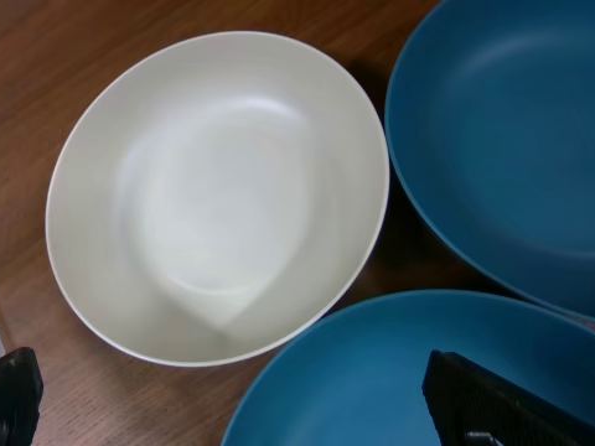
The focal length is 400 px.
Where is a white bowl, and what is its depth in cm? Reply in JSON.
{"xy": [220, 181], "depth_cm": 27.7}
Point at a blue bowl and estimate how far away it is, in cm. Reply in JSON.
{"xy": [515, 110], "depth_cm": 24.2}
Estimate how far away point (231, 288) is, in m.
0.25
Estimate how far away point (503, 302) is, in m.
0.17
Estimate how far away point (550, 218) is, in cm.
21.8
